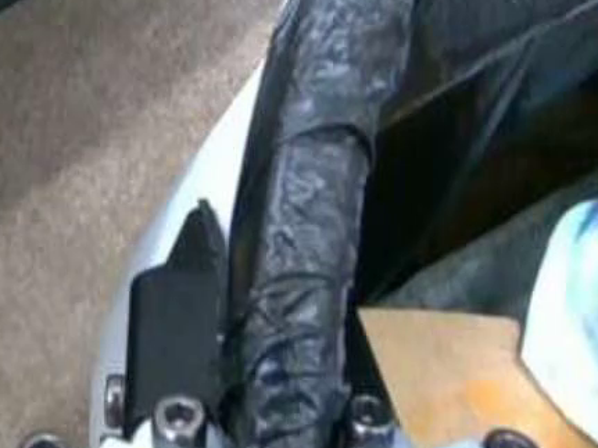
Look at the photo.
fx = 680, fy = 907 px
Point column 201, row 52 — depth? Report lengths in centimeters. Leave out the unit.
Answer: 61.4
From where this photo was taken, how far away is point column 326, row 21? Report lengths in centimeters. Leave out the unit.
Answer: 11.5
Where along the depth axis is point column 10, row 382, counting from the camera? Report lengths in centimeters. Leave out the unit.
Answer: 42.1
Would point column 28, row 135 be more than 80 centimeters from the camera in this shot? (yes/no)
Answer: no
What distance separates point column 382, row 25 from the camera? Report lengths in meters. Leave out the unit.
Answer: 0.117
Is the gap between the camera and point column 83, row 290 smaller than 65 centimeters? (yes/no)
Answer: yes
